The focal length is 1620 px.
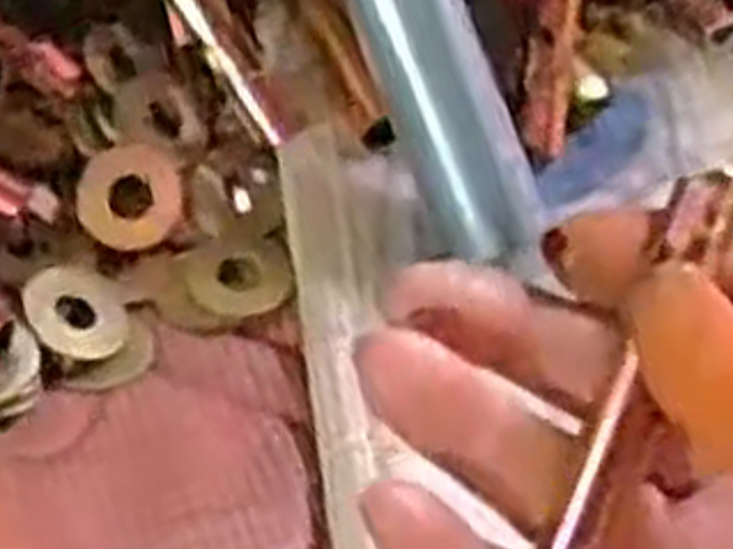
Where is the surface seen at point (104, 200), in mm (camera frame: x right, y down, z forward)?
(-61, -17, 377)

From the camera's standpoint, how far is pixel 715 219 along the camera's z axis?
11.04 inches

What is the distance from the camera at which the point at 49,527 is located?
328mm

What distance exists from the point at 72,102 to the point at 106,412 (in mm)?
81

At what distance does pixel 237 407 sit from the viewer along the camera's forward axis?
35.0 cm

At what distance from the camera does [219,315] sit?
368mm

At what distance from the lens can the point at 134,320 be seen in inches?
14.33

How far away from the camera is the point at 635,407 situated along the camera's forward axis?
270 mm

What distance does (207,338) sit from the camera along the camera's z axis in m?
0.36

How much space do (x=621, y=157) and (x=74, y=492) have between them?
0.506 feet

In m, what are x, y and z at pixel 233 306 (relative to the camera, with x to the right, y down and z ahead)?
(-0.030, 0.007, 0.370)

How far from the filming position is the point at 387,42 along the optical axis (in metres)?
0.36

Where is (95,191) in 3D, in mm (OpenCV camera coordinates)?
(-64, -20, 377)

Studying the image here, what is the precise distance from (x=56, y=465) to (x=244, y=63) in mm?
110

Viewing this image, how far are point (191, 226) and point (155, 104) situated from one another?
0.03m

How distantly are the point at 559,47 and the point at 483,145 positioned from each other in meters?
0.05

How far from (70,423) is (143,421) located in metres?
0.02

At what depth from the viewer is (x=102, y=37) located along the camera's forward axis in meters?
0.40
